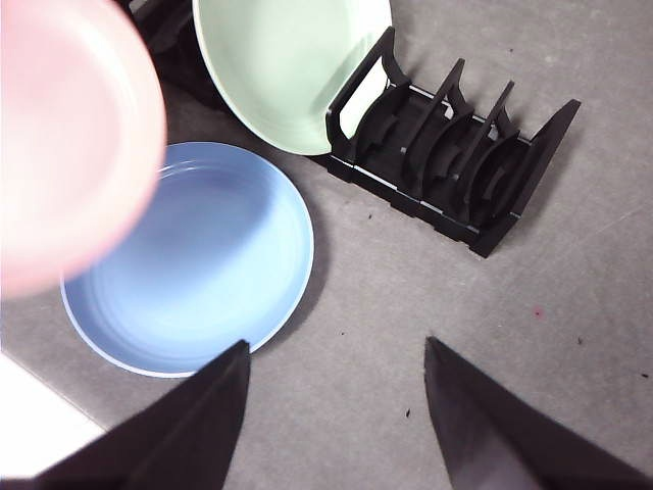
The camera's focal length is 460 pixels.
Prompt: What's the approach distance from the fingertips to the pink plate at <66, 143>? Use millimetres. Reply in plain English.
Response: The axial distance from the jaws to the pink plate at <66, 143> is 178 millimetres.

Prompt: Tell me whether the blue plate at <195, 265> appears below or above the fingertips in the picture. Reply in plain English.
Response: The blue plate at <195, 265> appears above the fingertips in the picture.

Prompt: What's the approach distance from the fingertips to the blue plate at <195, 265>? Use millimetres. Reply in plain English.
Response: The axial distance from the jaws to the blue plate at <195, 265> is 247 millimetres.

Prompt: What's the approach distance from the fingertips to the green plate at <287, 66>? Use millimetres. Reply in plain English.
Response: The axial distance from the jaws to the green plate at <287, 66> is 312 millimetres.

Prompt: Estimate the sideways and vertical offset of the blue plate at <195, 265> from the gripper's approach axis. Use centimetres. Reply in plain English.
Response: To line the gripper up with the blue plate at <195, 265> in its own frame, it should move 11.6 centimetres to the left and 8.4 centimetres down.

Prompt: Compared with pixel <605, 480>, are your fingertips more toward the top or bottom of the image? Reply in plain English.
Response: The fingertips are closer to the top edge than pixel <605, 480>.

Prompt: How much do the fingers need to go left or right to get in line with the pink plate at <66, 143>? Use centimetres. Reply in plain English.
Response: With respect to the gripper tips, the lateral displacement of the pink plate at <66, 143> is 16.2 centimetres to the left.

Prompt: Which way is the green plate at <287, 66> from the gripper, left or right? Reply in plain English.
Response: The green plate at <287, 66> lies to the gripper's left.

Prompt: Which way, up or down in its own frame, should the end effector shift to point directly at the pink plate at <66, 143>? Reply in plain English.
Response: For pointing at the pink plate at <66, 143>, the required vertical shift in the gripper frame is up.

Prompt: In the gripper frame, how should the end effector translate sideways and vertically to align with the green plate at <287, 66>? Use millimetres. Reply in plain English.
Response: To center the green plate at <287, 66> on the tool axis, the gripper moves 40 millimetres to the left and 70 millimetres up.

